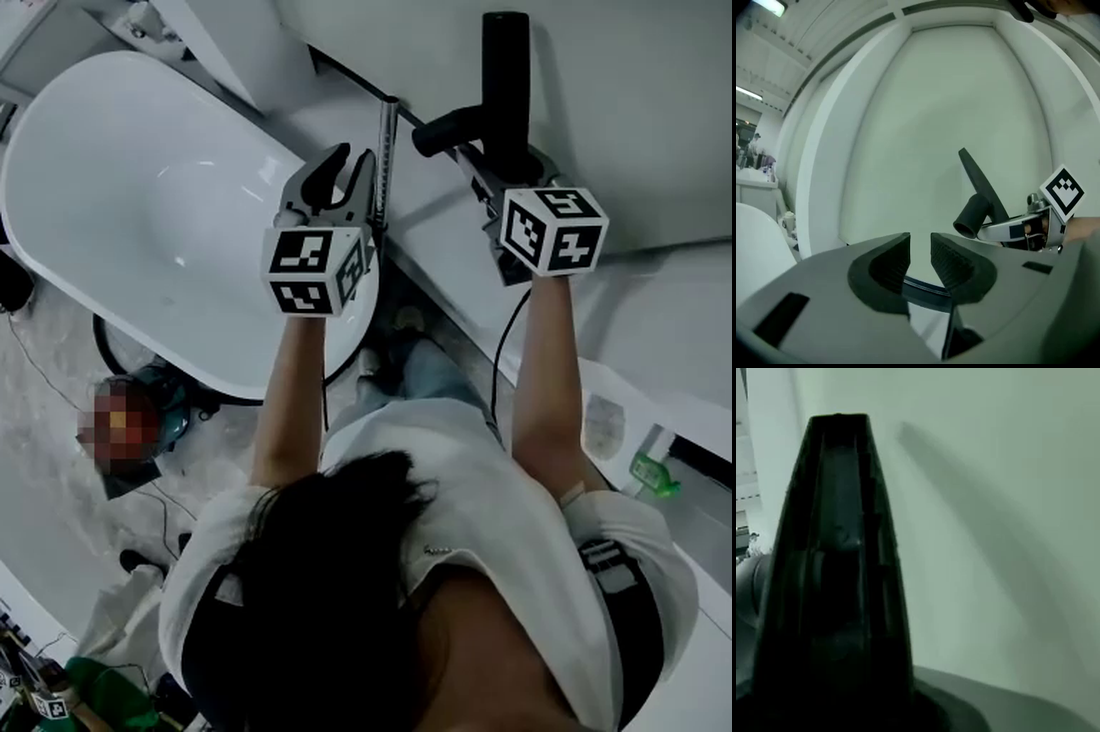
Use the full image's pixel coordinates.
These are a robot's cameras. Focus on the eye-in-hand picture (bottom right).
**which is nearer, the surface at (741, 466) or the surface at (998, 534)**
The surface at (998, 534).

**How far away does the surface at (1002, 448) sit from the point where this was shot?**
Around 12.8 centimeters.

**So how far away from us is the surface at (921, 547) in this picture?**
Around 22.4 centimeters.

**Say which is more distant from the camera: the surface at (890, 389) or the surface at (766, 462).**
The surface at (766, 462).

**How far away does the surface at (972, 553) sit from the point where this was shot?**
Around 17.2 centimeters.

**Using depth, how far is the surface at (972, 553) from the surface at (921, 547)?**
Around 6.6 centimeters.

